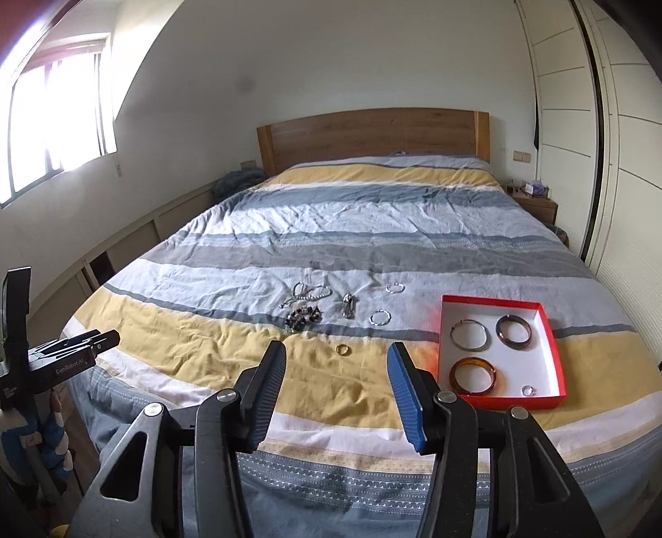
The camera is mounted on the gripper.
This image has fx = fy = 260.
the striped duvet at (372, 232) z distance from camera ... 31.6 in
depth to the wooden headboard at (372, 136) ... 66.7 in
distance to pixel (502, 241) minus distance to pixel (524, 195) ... -30.0 in
